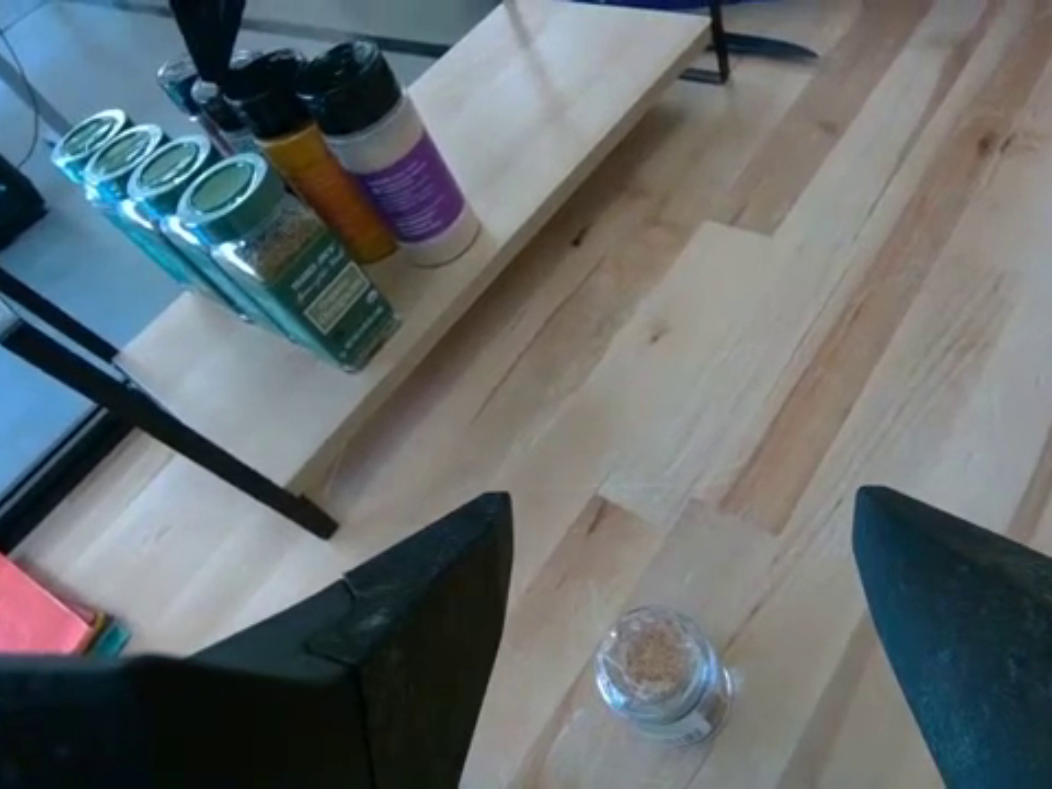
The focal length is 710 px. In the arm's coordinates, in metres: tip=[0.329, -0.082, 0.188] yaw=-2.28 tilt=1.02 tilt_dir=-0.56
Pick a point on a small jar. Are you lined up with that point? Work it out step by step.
Small jar: at (660, 671)
Spot straight below the gripper: (767, 764)
Error right in the picture ≈ -0.028 m
Error up in the picture ≈ 0.018 m
Picture right, in the arm's axes = (cos(yaw), sin(yaw)) = (cos(-2.28), sin(-2.28)) = (-0.651, -0.759)
Picture up, in the arm's axes = (-sin(yaw), cos(yaw)) = (0.759, -0.651)
Move = error right × picture right + error up × picture up = -0.028 × (-0.651, -0.759) + 0.018 × (0.759, -0.651) = (0.032, 0.010) m
New position = tip + move = (0.329, -0.082) + (0.032, 0.010) = (0.361, -0.072) m
Distance to move = √(0.032² + 0.010²) = 0.034 m
Lined up (within 0.02 m)? 0.034 ≥ 0.02, so no
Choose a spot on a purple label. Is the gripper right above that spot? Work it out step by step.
Purple label: at (413, 189)
Spot straight below the gripper: (767, 764)
Error right in the picture ≈ -0.138 m
Error up in the picture ≈ 0.256 m
Picture right, in the arm's axes = (cos(yaw), sin(yaw)) = (cos(-2.28), sin(-2.28)) = (-0.651, -0.759)
Picture up, in the arm's axes = (-sin(yaw), cos(yaw)) = (0.759, -0.651)
Move = error right × picture right + error up × picture up = -0.138 × (-0.651, -0.759) + 0.256 × (0.759, -0.651) = (0.284, -0.062) m
New position = tip + move = (0.329, -0.082) + (0.284, -0.062) = (0.613, -0.144) m
Distance to move = √(0.284² + (-0.062)²) = 0.291 m
Lined up (within 0.02 m)? 0.291 ≥ 0.02, so no
